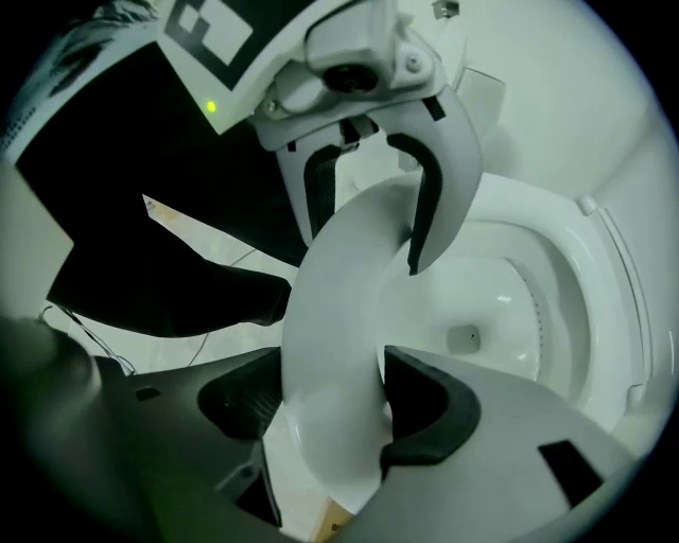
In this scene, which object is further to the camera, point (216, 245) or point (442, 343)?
point (216, 245)

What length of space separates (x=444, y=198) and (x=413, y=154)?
2.7 centimetres

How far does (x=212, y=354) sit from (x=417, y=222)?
0.954m

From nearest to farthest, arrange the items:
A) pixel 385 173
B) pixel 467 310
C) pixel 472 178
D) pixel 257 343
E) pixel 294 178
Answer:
pixel 472 178
pixel 294 178
pixel 467 310
pixel 257 343
pixel 385 173

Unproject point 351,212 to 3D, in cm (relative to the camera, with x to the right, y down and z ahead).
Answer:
(0.9, -3.8, 10.7)

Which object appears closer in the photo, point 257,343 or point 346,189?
point 257,343

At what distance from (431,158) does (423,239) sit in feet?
0.154

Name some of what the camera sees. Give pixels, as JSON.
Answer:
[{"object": "open bowl", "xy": [499, 319]}, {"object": "white toilet lid", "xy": [340, 308]}]

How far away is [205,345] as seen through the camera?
25.09 inches

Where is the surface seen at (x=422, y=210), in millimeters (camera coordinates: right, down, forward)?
(48, -33, 83)

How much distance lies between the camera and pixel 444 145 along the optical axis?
5.3 cm

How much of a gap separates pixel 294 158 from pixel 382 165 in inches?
30.52

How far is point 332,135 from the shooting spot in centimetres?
7.0

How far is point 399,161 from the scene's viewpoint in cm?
41.2

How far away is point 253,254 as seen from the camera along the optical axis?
0.831 meters

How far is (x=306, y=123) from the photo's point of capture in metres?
0.066

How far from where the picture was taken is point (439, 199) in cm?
7.1

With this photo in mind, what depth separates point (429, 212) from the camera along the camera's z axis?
79 mm
